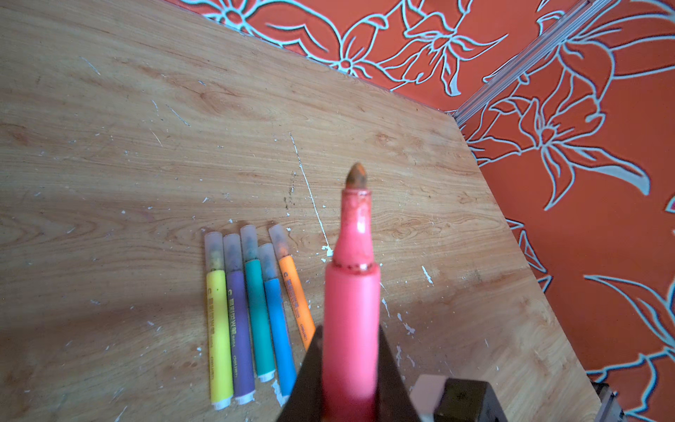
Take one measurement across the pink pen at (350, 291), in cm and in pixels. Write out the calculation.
Real size ≈ 1.4 cm
Edges: (324, 291), (379, 292)
Size in the image = √((379 − 324)² + (292 − 291)²) = 55 px
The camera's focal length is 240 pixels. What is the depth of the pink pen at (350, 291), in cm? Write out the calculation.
Distance from the camera = focal length × real size / size in the image = 240 × 1.4 / 55 = 6.1 cm
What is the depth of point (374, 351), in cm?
6.4
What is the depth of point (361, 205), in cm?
6.2
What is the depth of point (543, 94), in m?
0.623
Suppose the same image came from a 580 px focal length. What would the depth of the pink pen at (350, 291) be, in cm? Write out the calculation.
Distance from the camera = focal length × real size / size in the image = 580 × 1.4 / 55 = 14.8 cm
